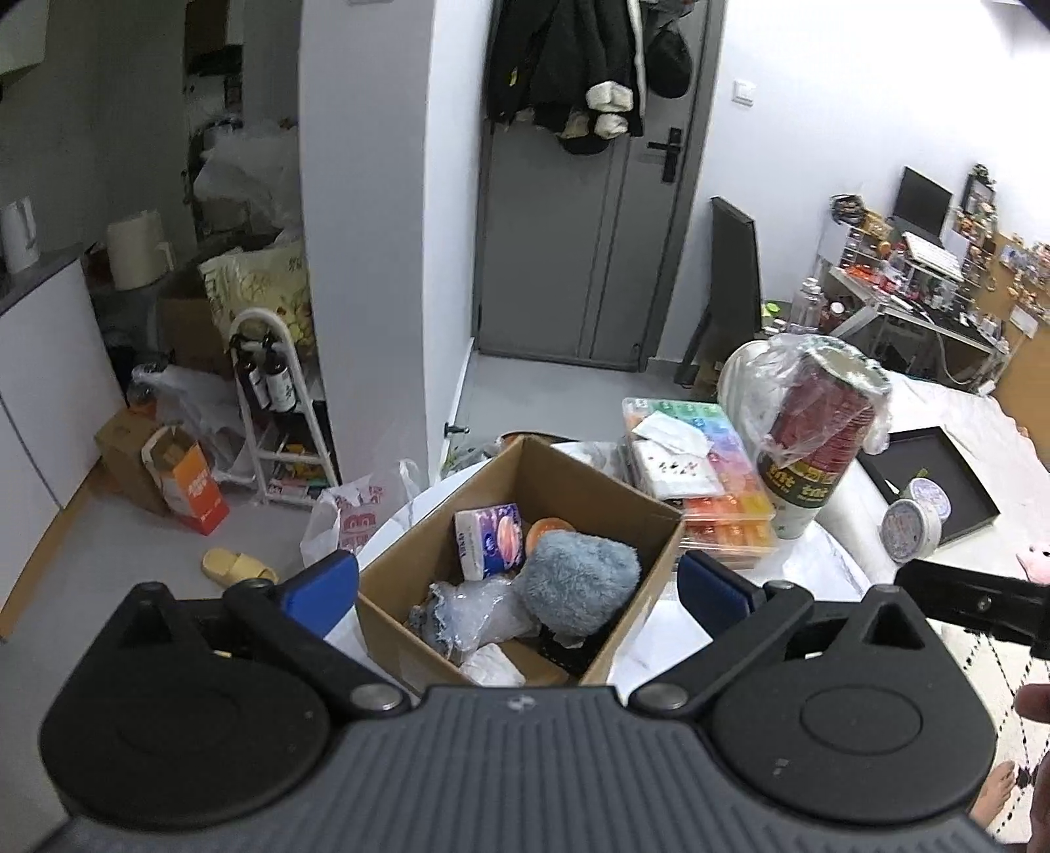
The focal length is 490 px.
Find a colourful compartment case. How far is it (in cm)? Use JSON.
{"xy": [739, 481], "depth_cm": 45.5}
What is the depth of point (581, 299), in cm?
188.3
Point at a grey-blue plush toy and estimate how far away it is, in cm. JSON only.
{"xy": [581, 578], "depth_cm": 31.0}
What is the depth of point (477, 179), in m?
1.521
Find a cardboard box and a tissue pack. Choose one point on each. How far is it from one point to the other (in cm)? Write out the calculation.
Cardboard box: pixel (629, 518), depth ≈ 38.7 cm
Tissue pack: pixel (489, 540), depth ≈ 35.7 cm
Offset in the image plane ≈ 11.2 cm
Depth offset = 38.7 - 35.7 = 3.0 cm
Straight-line distance = √(offset in the image plane² + depth offset²) = √(11.2² + 3.0²) = 11.6 cm
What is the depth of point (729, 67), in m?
1.233
